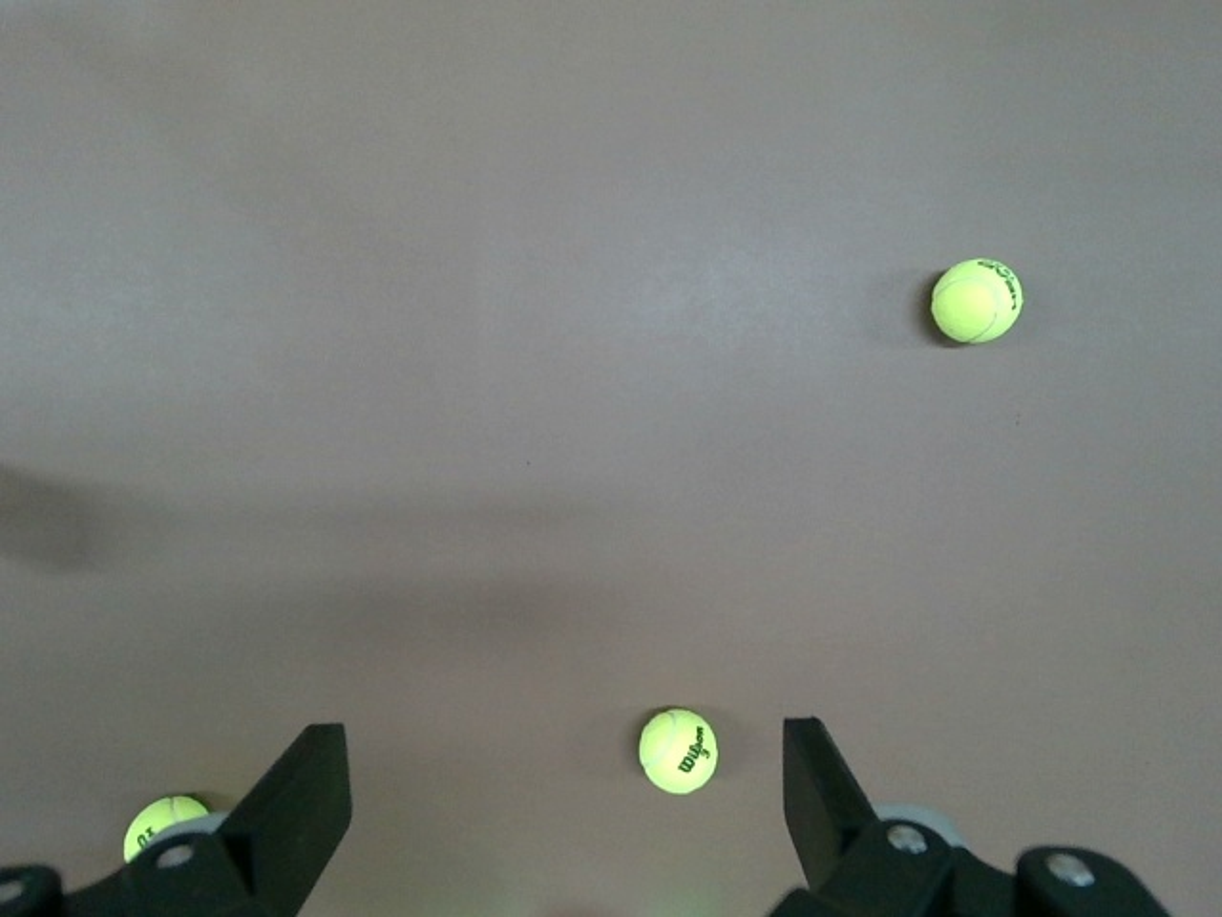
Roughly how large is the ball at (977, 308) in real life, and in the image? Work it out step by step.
Physical span ≈ 6.6 cm
Endpoints: (977, 258), (977, 342)
Span in the image = 342 − 258 = 84 px
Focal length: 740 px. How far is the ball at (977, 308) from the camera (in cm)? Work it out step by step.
Distance from the camera = focal length × physical span ÷ span in the image = 740 × 6.6 ÷ 84 = 58.1 cm
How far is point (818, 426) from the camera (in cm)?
63.9
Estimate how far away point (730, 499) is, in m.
0.65
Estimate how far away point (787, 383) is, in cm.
63.5
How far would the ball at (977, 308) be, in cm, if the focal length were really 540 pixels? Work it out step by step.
Distance from the camera = focal length × physical span ÷ span in the image = 540 × 6.6 ÷ 84 = 42.4 cm
